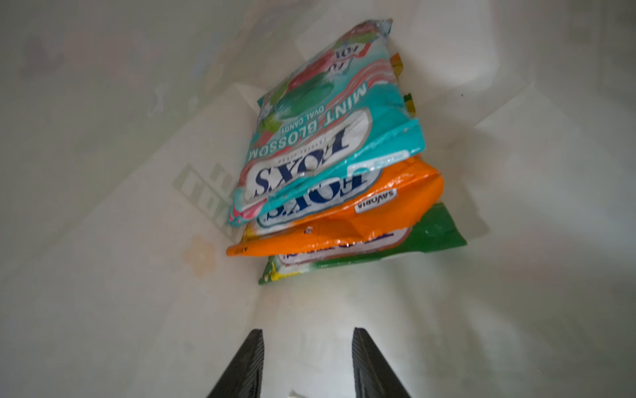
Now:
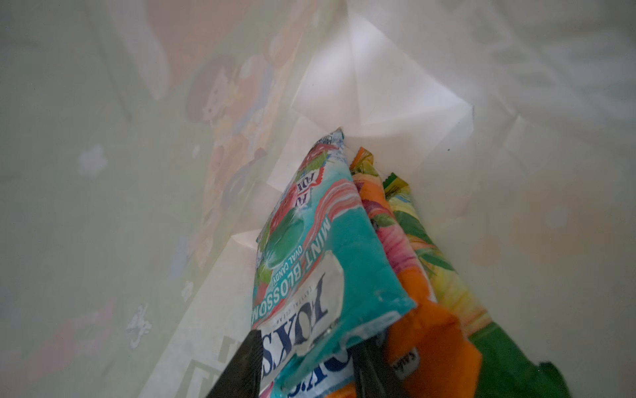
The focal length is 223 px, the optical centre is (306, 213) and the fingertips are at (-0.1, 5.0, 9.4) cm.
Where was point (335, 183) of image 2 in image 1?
[380, 60]
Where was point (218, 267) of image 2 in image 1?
[219, 103]
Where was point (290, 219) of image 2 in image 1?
[317, 81]
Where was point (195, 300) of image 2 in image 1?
[195, 119]
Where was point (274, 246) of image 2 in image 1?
[290, 102]
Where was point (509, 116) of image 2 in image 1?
[526, 83]
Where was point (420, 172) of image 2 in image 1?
[430, 104]
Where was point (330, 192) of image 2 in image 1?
[374, 65]
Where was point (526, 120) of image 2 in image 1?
[533, 90]
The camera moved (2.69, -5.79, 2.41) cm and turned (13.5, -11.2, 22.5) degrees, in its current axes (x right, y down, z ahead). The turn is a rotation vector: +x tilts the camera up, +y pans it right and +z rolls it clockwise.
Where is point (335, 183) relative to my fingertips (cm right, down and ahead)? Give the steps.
Match in image 1: (380, 60)
Lens distortion: small
Corrected for the turn = (380, 60) rotated by (-13.5, 11.2, -22.5) degrees = (366, 98)
Shift in y = 98 − 183 = -85 px
Pixels from centre = 98 − 213 = -115 px
Depth = (focal length × move down − pixels from centre × move ahead) / shift = (223 × (-5.79) − (-115) × 2.41) / (-85) = (-1291.17 − (-277.15)) / (-85) = -1014.02 / (-85) = 11.9 cm
Right of the camera = (x − centre x) × depth / focal length = (335 − 306) × 11.9 / 223 = 1.5 cm
Down from the camera = (y − centre y) × depth / focal length = (183 − 213) × 11.9 / 223 = -1.6 cm
From the fingertips = (right, down, depth) − fingertips = (1.5, -1.6, 11.9) − (-0.1, 5.0, 9.4) = (1.6, -6.6, 2.5) cm
Between the fingers? no
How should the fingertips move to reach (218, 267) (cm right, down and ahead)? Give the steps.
Match in image 1: (219, 103)
Lens distortion: small, but non-square pixels can throw off triangulation
Depth ≈ 20.7 cm
Right of the camera ≈ -8.2 cm
Down from the camera ≈ 4.6 cm
From the fingertips = (right, down, depth) − fingertips = (-8.2, 4.6, 20.7) − (-0.1, 5.0, 9.4) = (-8.1, -0.4, 11.3) cm
Between the fingers? no
